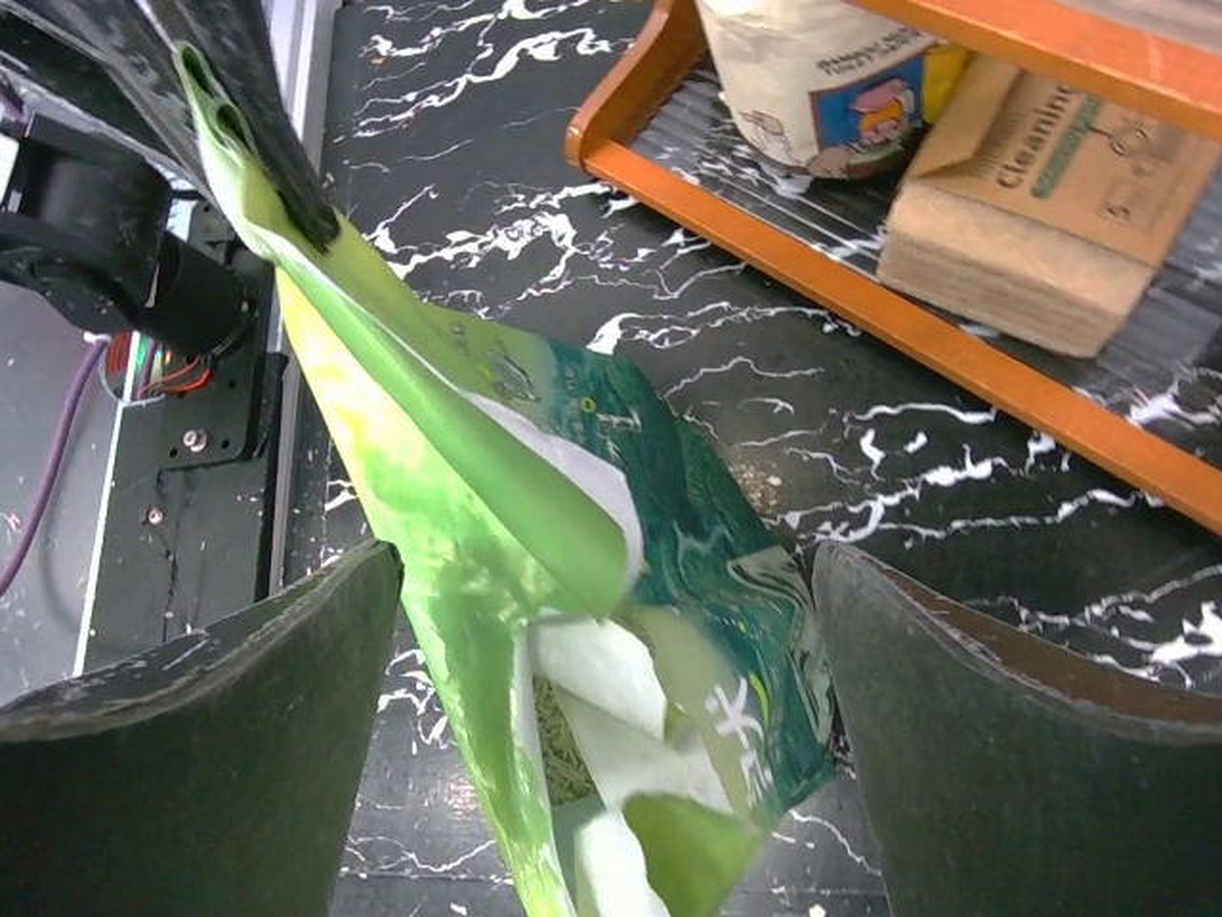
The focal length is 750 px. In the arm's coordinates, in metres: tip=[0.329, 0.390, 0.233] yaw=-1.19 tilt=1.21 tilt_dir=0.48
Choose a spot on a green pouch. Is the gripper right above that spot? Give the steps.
Green pouch: pixel (545, 524)
Where the gripper would land: (609, 564)
Gap right in the image ≈ -0.009 m
Gap up in the image ≈ 0.006 m
Image right, in the arm's axes = (cos(yaw), sin(yaw)) = (cos(-1.19), sin(-1.19)) = (0.372, -0.928)
Image up, in the arm's axes = (-sin(yaw), cos(yaw)) = (0.928, 0.372)
Move = gap right · image right + gap up · image up = -0.009 · (0.372, -0.928) + 0.006 · (0.928, 0.372) = (0.002, 0.011) m
Goal = tip + move = (0.329, 0.390) + (0.002, 0.011) = (0.331, 0.401) m
Distance to move = √(0.002² + 0.011²) = 0.011 m
Lined up (within 0.02 m)? 0.011 < 0.02, so yes
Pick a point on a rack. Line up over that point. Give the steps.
Rack: pixel (1165, 77)
Where the gripper would land: (609, 564)
Gap right in the image ≈ 0.145 m
Gap up in the image ≈ 0.137 m
Image right, in the arm's axes = (cos(yaw), sin(yaw)) = (cos(-1.19), sin(-1.19)) = (0.372, -0.928)
Image up, in the arm's axes = (-sin(yaw), cos(yaw)) = (0.928, 0.372)
Move = gap right · image right + gap up · image up = 0.145 · (0.372, -0.928) + 0.137 · (0.928, 0.372) = (0.181, -0.084) m
Goal = tip + move = (0.329, 0.390) + (0.181, -0.084) = (0.510, 0.306) m
Distance to move = √(0.181² + (-0.084)²) = 0.200 m
Lined up before moving (within 0.02 m)? 0.200 ≥ 0.02, so no
